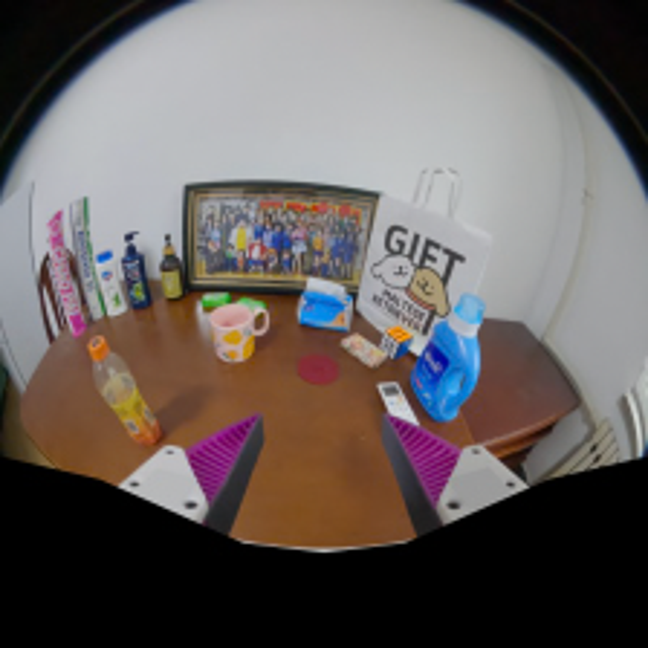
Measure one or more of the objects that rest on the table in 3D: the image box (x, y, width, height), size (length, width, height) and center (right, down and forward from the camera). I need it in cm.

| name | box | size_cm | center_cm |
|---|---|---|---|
| white remote control | [376, 382, 43, 43] | [11.1, 5.0, 2.0] | [14.6, 16.2, 47.4] |

